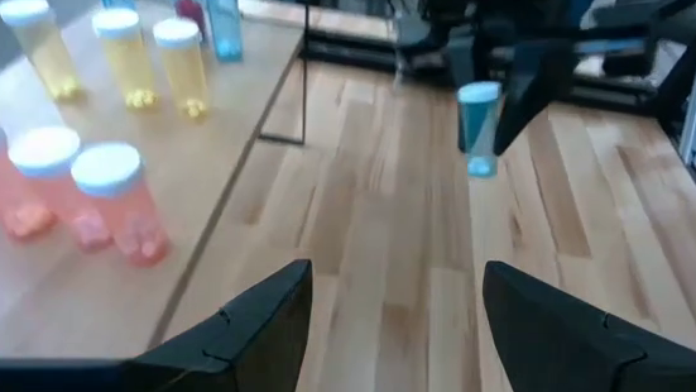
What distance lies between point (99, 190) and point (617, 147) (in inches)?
24.62

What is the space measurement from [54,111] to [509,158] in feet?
1.549

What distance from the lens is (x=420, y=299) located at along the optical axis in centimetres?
37.4

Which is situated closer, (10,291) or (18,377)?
(18,377)

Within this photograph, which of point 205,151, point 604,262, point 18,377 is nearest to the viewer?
point 18,377

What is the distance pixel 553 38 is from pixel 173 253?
0.959 feet

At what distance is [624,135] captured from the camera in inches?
22.94

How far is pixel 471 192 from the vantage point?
47.5cm

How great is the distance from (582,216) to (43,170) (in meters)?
0.496

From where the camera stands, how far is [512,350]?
0.290ft

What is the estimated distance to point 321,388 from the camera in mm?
313

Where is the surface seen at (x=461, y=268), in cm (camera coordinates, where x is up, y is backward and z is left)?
(-7.2, -40.0, -11.3)

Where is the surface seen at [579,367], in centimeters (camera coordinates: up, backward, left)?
(-2.9, -6.6, -3.9)

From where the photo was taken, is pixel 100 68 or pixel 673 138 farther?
pixel 673 138

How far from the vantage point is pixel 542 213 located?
0.462 metres

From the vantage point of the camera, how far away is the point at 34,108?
28.7cm

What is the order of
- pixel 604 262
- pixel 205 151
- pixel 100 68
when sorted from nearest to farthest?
1. pixel 205 151
2. pixel 100 68
3. pixel 604 262

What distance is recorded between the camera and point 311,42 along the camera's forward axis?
65.6 centimetres

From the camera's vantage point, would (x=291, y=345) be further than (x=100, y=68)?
No

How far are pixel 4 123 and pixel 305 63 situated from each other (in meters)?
0.408

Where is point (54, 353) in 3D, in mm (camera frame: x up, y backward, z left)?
(-68, -179, 126)

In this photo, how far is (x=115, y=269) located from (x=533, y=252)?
14.91 inches

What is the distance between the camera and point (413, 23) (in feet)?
2.199
